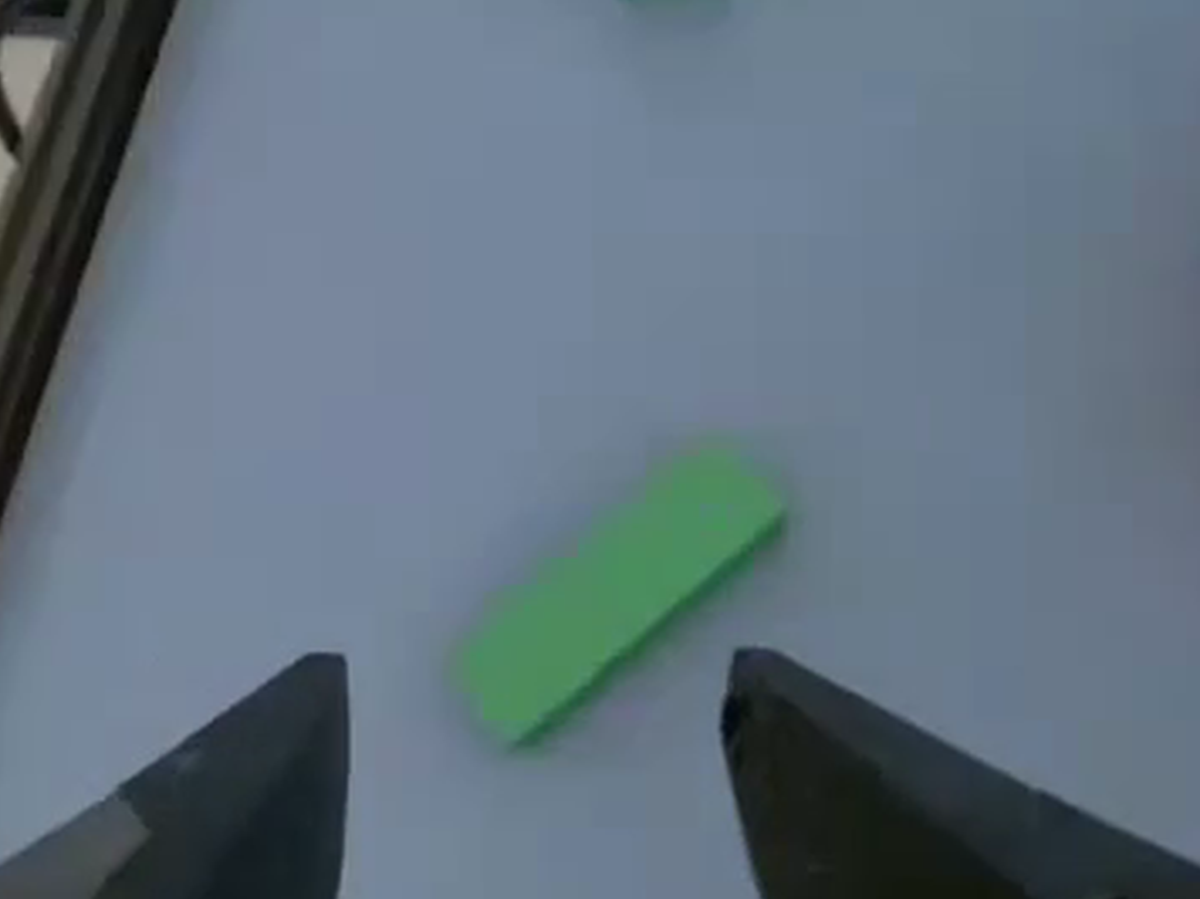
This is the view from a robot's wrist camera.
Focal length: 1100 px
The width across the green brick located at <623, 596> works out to 0.025 m.
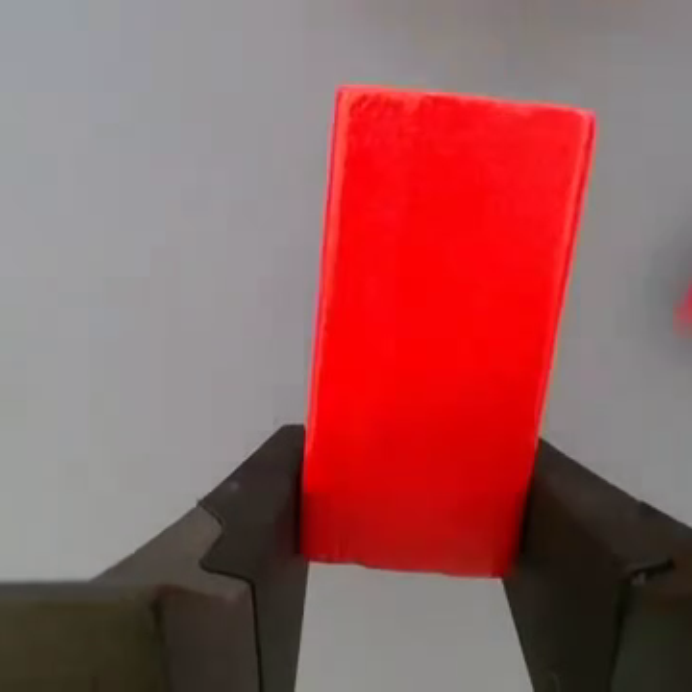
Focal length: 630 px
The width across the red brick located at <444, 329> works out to 0.030 m.
